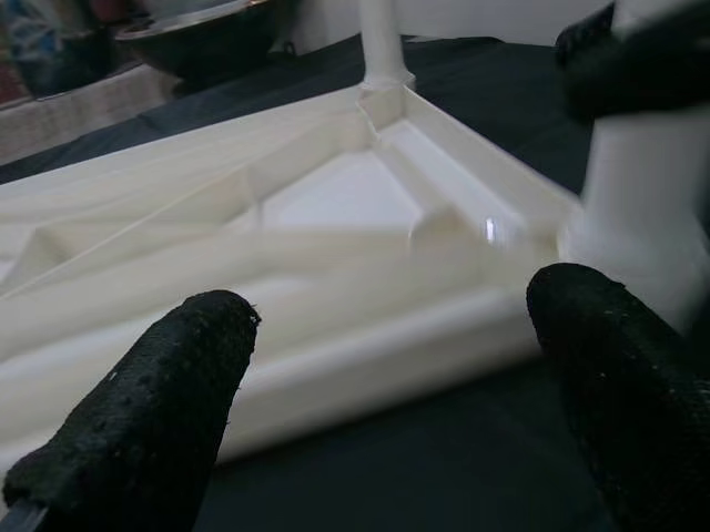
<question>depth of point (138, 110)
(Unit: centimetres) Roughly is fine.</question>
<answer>About 101 cm from the camera.</answer>
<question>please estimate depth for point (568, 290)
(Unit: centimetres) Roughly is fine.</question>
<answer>That's 8 cm.</answer>
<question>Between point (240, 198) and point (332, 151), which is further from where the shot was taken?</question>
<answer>Point (332, 151) is the more distant one.</answer>
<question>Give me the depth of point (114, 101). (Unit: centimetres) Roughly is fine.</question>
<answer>Around 98 cm.</answer>
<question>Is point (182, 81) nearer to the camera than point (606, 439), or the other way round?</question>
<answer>Point (606, 439) is nearer the lens.</answer>
